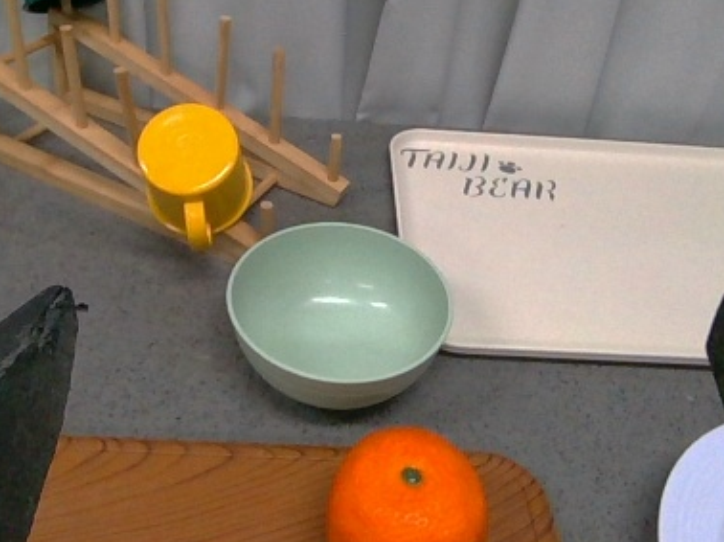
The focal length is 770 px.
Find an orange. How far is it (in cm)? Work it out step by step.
Position in the image: (407, 500)
Opposite edges: (328, 520), (487, 520)
Apparent size = 487 − 328 = 159 px
Real size ≈ 6.9 cm
Distance = focal length × real size ÷ apparent size = 770 × 6.9 ÷ 159 = 33.4 cm
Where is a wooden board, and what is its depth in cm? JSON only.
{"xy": [152, 529], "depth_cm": 37.6}
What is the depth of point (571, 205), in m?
0.661
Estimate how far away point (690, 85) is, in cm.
72.3
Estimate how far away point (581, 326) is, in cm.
52.8
